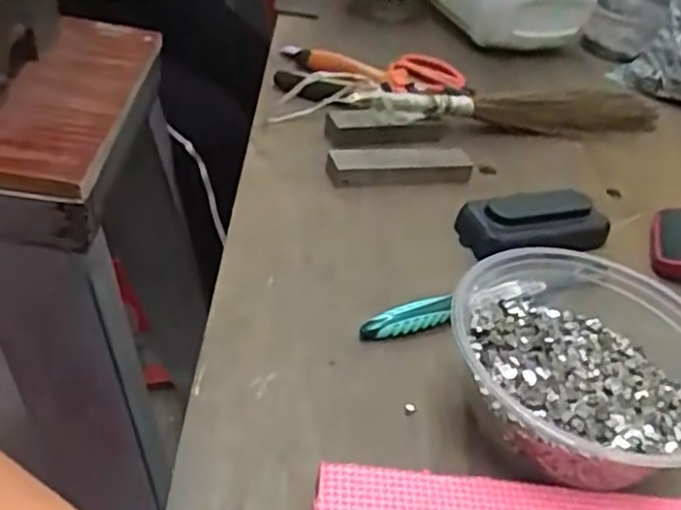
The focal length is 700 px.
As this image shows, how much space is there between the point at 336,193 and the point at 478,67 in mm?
331

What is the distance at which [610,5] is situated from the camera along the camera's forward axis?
0.900 m

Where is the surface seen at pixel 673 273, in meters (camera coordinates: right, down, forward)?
(0.224, 0.013, 0.471)

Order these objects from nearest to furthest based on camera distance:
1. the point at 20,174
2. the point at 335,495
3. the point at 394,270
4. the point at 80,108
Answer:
the point at 335,495
the point at 394,270
the point at 20,174
the point at 80,108

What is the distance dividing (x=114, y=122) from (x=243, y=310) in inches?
10.81

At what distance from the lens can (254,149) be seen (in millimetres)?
521

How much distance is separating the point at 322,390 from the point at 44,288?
0.319 metres

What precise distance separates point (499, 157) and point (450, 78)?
12.7 centimetres

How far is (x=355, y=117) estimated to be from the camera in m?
0.548

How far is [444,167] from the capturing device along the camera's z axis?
0.525 metres

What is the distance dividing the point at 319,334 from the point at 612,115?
1.323ft

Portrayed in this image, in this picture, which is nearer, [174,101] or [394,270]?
[394,270]

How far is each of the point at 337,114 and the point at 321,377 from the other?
0.261 metres

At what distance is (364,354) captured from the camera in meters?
0.381

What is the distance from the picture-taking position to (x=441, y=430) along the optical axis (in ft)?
1.146

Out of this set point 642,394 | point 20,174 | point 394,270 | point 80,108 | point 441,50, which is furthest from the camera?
point 441,50

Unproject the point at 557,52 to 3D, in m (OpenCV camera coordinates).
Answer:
(0.239, -0.223, 0.774)

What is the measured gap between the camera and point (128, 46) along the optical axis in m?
0.720

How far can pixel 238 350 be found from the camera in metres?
0.365

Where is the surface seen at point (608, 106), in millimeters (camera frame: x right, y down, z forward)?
(241, -134, 631)

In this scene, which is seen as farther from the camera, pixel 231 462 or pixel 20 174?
pixel 20 174

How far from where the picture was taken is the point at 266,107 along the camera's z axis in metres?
0.564

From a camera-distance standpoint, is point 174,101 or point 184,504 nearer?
point 184,504
